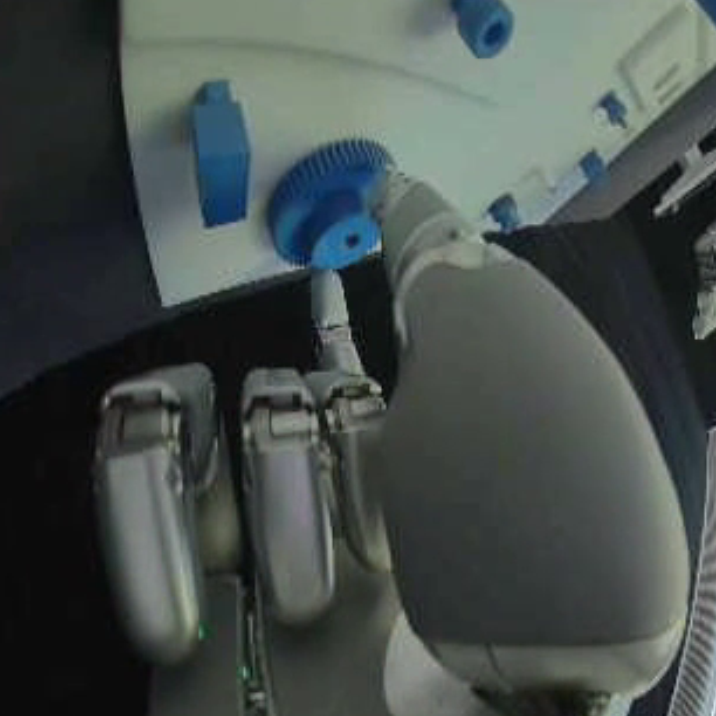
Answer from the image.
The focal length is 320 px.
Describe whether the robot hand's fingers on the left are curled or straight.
The fingers on the left are curled in.
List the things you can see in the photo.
A grey robotic hand, a toothed gear, a rectangular block and several other small blue parts on a pale board are in view.
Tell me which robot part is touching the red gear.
The gear is blue; a robot finger.
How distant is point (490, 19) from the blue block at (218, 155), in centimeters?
7.0
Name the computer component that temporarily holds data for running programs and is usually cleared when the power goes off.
RAM
